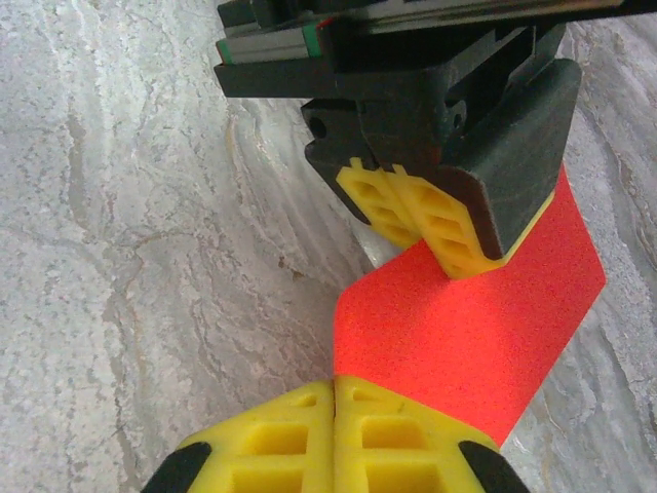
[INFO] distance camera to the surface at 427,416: 7 cm
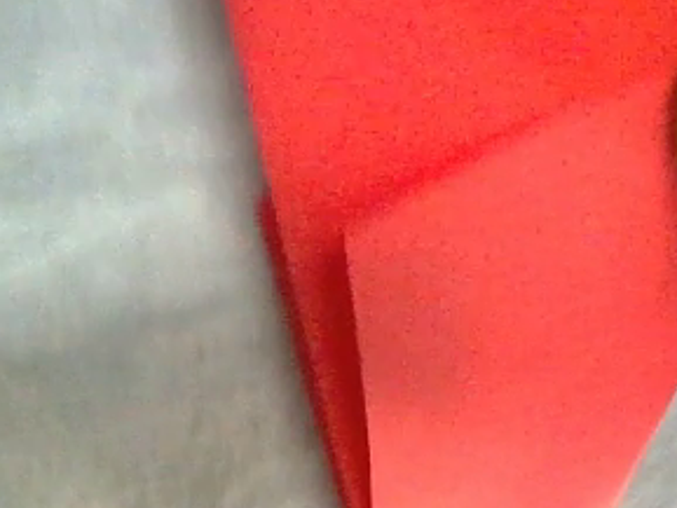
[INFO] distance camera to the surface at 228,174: 9 cm
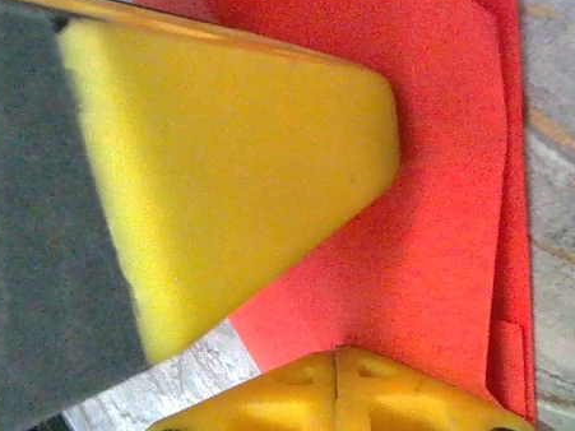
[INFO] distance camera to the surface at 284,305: 11 cm
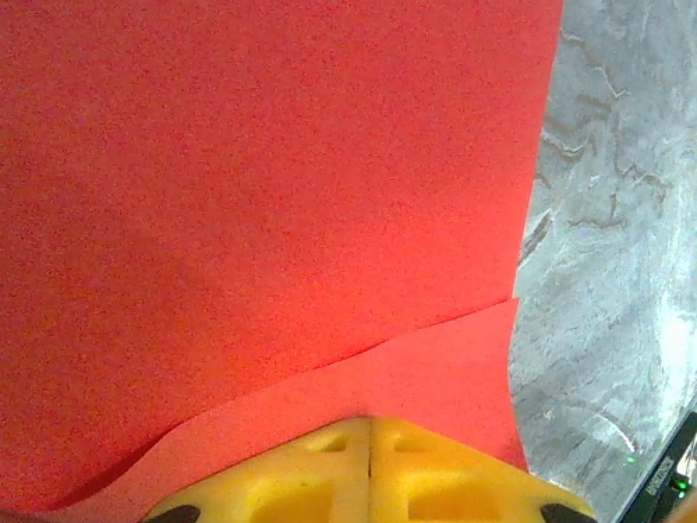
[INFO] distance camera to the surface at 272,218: 7 cm
